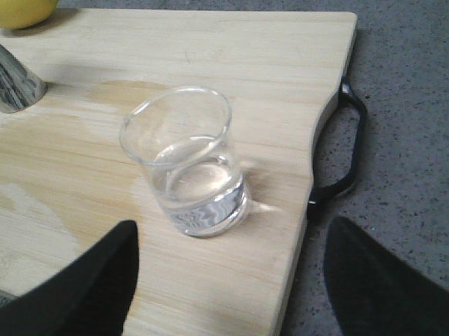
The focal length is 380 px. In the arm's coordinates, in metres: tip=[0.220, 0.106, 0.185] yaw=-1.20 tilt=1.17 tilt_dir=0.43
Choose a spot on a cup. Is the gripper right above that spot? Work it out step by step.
Cup: pixel (212, 187)
Going straight down, the gripper lands at: (260, 316)
Error right in the image ≈ -0.017 m
Error up in the image ≈ 0.053 m
Image right, in the arm's axes = (cos(yaw), sin(yaw)) = (cos(-1.20), sin(-1.20)) = (0.362, -0.932)
Image up, in the arm's axes = (-sin(yaw), cos(yaw)) = (0.932, 0.362)
Move = error right × image right + error up × image up = -0.017 × (0.362, -0.932) + 0.053 × (0.932, 0.362) = (0.043, 0.035) m
Goal = tip + move = (0.220, 0.106) + (0.043, 0.035) = (0.263, 0.141) m
Distance to move = √(0.043² + 0.035²) = 0.055 m
Lined up (within 0.02 m)? 0.055 ≥ 0.02, so no
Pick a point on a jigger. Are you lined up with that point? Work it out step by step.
Jigger: pixel (16, 88)
Going straight down, the gripper lands at: (260, 316)
Error right in the image ≈ -0.171 m
Error up in the image ≈ 0.177 m
Image right, in the arm's axes = (cos(yaw), sin(yaw)) = (cos(-1.20), sin(-1.20)) = (0.362, -0.932)
Image up, in the arm's axes = (-sin(yaw), cos(yaw)) = (0.932, 0.362)
Move = error right × image right + error up × image up = -0.171 × (0.362, -0.932) + 0.177 × (0.932, 0.362) = (0.103, 0.223) m
Goal = tip + move = (0.220, 0.106) + (0.103, 0.223) = (0.323, 0.329) m
Distance to move = √(0.103² + 0.223²) = 0.246 m
Lined up (within 0.02 m)? 0.246 ≥ 0.02, so no
